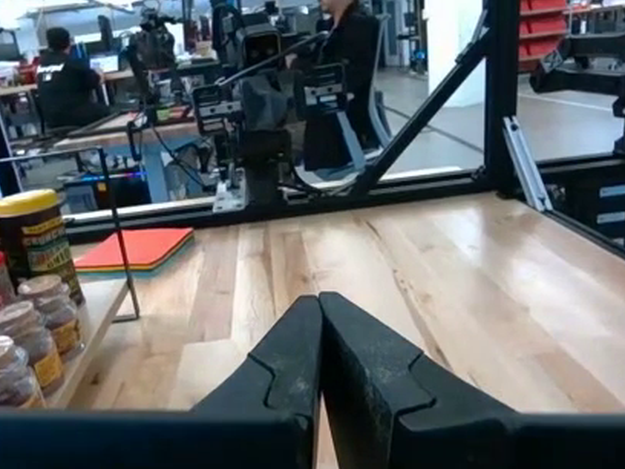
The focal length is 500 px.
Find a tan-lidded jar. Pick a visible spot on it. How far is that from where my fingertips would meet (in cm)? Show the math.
Where the fingertips would meet: pixel (320, 314), depth ≈ 11.0 cm
Tan-lidded jar: pixel (14, 322), depth ≈ 31.6 cm
Forward = object depth - fingertip depth = 31.6 - 11.0 = 20.6 cm
Right of the fingertips ≈ -17.7 cm
Down from the fingertips ≈ 4.2 cm
Total distance = √(forward² + right² + down²) = √(20.6² + (-17.7)² + 4.2²) = 27.5 cm
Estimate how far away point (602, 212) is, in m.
0.74
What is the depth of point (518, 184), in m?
0.73
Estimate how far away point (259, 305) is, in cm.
50.8
